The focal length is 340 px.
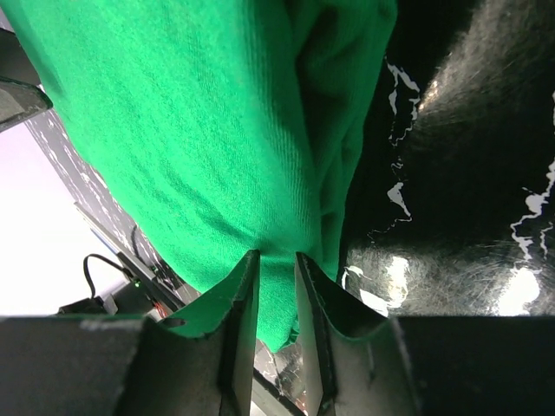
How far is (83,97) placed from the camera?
171mm

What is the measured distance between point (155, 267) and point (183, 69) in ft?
1.369

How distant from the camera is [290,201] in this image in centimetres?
10.2

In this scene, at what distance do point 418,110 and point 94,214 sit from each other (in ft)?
2.113

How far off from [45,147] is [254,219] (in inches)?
23.67

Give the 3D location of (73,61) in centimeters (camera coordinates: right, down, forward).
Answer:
(-9.6, -7.0, 15.6)

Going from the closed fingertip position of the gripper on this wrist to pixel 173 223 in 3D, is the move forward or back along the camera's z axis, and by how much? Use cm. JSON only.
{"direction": "forward", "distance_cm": 2.6}

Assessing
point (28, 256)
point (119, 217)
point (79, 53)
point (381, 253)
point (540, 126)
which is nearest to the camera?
point (540, 126)

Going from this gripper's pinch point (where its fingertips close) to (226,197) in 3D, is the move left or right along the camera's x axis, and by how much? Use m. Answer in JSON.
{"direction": "left", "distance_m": 0.019}

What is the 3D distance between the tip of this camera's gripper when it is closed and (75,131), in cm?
16.0

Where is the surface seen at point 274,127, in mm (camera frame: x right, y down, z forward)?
(-2, -20, 82)

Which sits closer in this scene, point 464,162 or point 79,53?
point 464,162

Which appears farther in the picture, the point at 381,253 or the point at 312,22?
the point at 381,253

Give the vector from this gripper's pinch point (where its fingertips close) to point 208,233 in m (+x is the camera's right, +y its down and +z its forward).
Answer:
(-0.031, -0.009, 0.007)

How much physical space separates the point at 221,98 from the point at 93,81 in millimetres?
93

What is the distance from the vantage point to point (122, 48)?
0.380 feet

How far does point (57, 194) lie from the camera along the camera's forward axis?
71.6 cm

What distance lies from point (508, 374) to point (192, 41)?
93mm

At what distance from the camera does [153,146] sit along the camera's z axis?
0.476 feet

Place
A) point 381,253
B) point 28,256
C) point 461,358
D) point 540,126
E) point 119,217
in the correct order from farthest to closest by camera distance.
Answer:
point 28,256 → point 119,217 → point 381,253 → point 540,126 → point 461,358

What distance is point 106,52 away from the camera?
128 millimetres

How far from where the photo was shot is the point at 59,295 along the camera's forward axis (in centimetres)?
82.5

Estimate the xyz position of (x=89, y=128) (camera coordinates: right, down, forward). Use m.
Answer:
(-0.107, -0.047, 0.189)

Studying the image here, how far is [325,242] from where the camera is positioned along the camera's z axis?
0.126 meters

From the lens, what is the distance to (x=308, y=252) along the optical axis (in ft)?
0.395

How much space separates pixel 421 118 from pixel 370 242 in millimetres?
53
